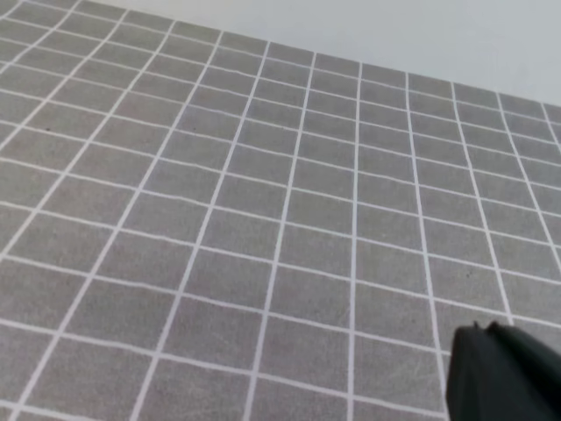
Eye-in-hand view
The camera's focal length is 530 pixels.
Prompt: Could you estimate how far the point at (x=77, y=12) is from the camera? Roughly is fine.
Response: 53 cm

Prompt: Could you estimate how far the point at (x=503, y=238) is from the camera? Roughly is fine.
Response: 39 cm

Prompt: Could you estimate how far the point at (x=19, y=399) is from the camera? Roughly is fine.
Response: 23 cm

